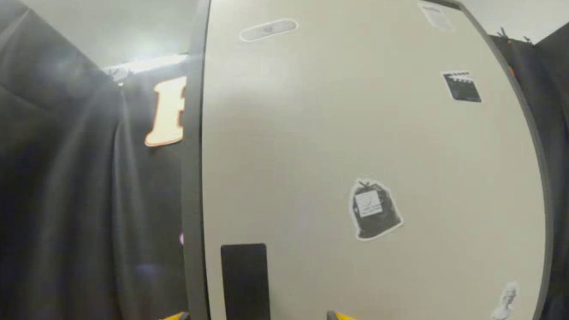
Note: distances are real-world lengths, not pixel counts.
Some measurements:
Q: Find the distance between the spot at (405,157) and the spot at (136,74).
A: ~139.0cm
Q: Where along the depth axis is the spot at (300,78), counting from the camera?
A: ~25.0cm
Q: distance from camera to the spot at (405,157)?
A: ~22.3cm
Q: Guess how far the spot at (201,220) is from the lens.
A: ~20.9cm
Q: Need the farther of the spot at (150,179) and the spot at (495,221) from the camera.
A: the spot at (150,179)
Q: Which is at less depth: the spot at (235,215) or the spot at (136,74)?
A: the spot at (235,215)
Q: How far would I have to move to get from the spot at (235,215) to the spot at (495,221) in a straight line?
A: ~23.9cm
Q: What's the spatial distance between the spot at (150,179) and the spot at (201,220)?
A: ~80.2cm
